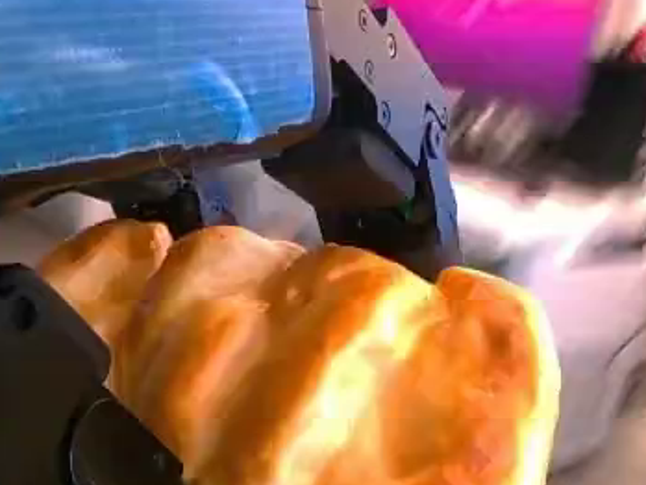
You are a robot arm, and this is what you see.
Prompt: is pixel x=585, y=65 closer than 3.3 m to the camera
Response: Yes

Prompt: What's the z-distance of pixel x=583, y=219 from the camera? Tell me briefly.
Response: Estimated at 1.6 m.

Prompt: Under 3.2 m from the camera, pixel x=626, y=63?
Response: Yes

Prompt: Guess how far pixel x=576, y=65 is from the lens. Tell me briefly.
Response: 1.5 m.

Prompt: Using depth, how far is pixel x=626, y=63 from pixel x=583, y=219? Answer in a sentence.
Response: The distance is about 0.3 m.

